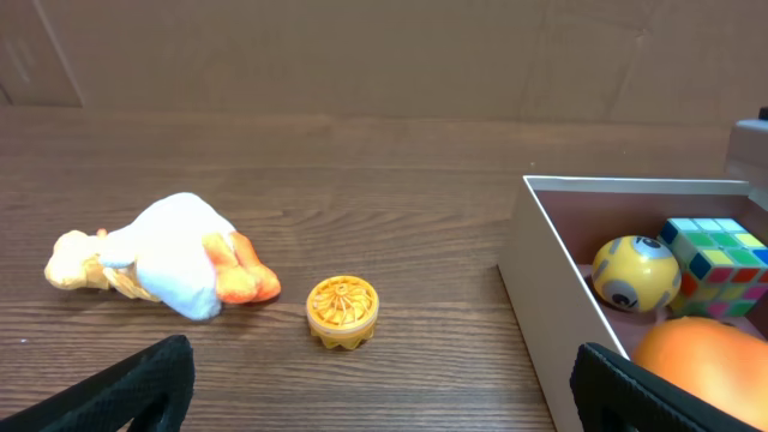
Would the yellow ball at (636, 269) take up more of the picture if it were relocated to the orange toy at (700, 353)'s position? Yes
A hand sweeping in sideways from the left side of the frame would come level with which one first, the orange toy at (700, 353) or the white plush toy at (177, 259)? The white plush toy
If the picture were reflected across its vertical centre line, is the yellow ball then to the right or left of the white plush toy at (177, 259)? Left
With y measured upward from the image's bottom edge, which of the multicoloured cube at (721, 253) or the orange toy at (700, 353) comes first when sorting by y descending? The multicoloured cube
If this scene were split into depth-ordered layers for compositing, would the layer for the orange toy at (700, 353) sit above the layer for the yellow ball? Yes
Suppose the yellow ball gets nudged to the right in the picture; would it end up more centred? No
